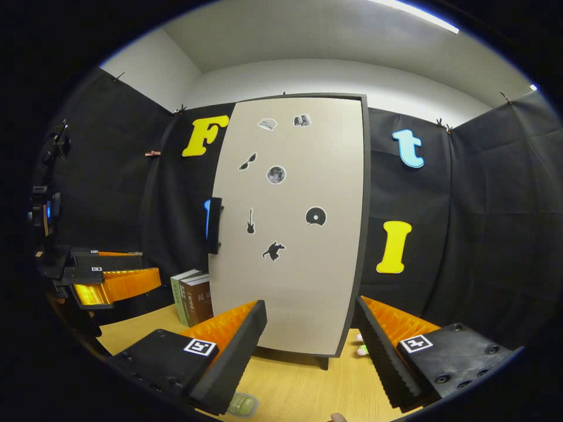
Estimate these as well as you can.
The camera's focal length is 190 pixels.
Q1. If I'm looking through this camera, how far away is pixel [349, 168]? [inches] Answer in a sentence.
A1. Pixel [349, 168] lies at roughly 12.3 in from the camera.

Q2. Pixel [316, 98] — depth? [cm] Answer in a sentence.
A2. Pixel [316, 98] sits 35.2 cm from the camera.

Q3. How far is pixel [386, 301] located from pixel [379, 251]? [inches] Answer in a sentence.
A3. The direct distance between pixel [386, 301] and pixel [379, 251] works out to 11.5 in.

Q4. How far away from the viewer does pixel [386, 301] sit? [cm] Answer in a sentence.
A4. The range from the camera to pixel [386, 301] is 68.0 cm.

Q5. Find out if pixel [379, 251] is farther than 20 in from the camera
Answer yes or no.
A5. yes

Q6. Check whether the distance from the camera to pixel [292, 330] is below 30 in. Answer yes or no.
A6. yes

